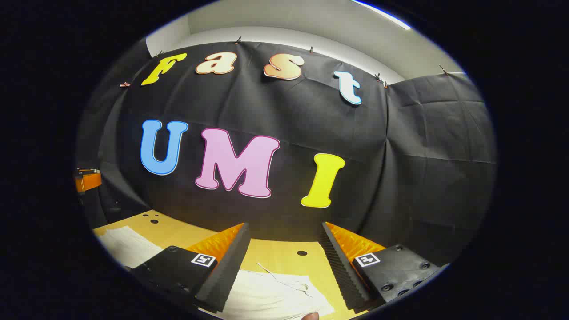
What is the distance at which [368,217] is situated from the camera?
2.598 feet

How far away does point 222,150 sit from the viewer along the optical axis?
0.633m

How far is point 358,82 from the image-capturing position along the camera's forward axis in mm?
796

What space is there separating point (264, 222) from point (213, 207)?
11.67 inches

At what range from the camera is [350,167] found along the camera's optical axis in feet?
2.574

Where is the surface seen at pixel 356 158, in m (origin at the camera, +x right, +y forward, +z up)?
(0.426, 0.786, 0.037)

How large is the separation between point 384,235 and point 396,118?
37.57 inches

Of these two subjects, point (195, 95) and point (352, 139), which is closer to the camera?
point (195, 95)

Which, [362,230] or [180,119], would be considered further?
[362,230]

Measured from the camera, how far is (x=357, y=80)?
797 mm

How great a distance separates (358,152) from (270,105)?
1.962ft

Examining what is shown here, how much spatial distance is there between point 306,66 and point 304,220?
1113 millimetres

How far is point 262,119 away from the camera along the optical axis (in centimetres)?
68.0

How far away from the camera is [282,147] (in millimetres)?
712

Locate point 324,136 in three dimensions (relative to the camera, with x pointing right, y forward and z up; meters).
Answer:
(0.208, 0.734, 0.163)

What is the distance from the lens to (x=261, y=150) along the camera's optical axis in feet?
2.250

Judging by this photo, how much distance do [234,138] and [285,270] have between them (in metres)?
0.783

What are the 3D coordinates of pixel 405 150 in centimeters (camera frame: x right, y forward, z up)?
(79.4, 69.8, 9.5)

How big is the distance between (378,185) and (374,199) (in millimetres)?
115

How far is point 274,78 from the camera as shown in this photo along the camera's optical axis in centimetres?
67.1
